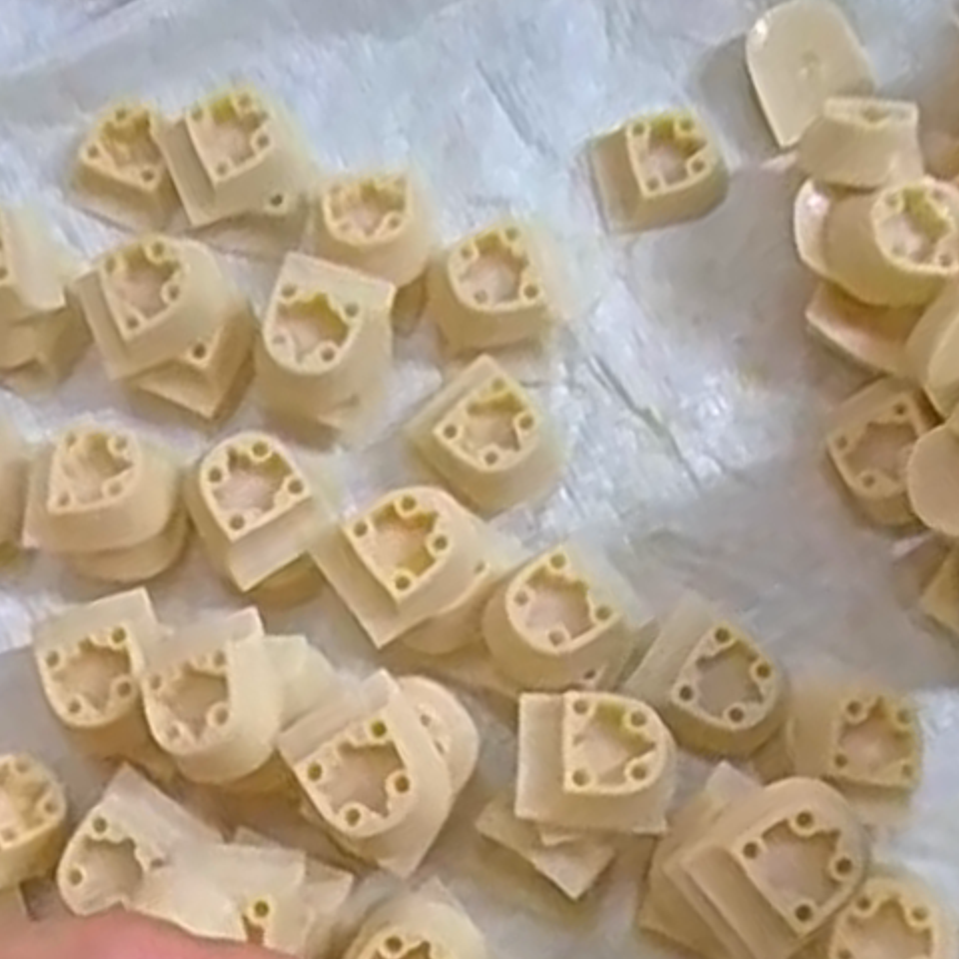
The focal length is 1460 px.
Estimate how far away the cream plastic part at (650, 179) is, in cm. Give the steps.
Edge pixels: (596, 186), (723, 157)
Real span ~ 4.6 cm
Span in the image = sqrt((723 - 596)**2 + (186 - 157)**2) = 130 px
Distance from the camera = focal length * real span / span in the image = 1460 * 4.6 / 130 = 51.7 cm
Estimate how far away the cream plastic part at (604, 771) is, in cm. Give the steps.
Edge pixels: (517, 762), (674, 762)
Real span ~ 4.5 cm
Span in the image = 674 - 517 = 157 px
Distance from the camera = focal length * real span / span in the image = 1460 * 4.5 / 157 = 41.8 cm
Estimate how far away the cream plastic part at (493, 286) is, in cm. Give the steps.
Edge pixels: (494, 223), (494, 349)
Real span ~ 4.2 cm
Span in the image = 349 - 223 = 126 px
Distance from the camera = focal length * real span / span in the image = 1460 * 4.2 / 126 = 48.7 cm
